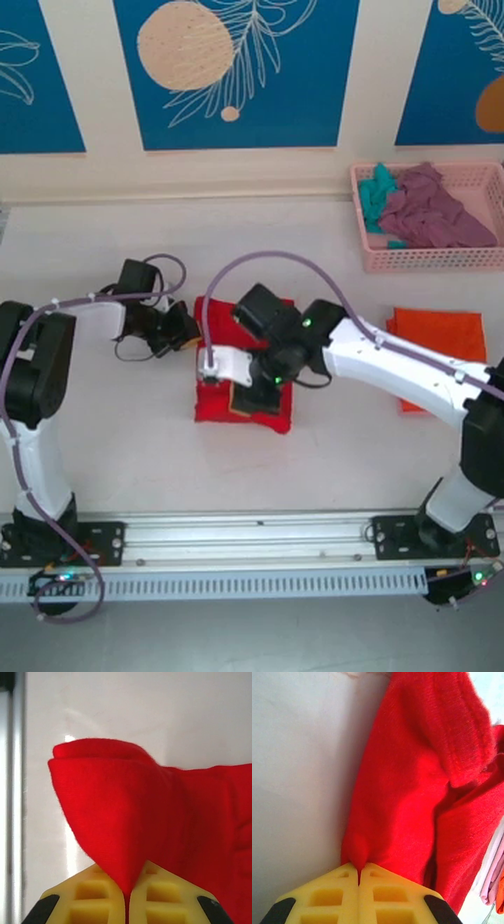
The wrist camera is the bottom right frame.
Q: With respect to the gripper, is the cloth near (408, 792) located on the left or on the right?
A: That's right.
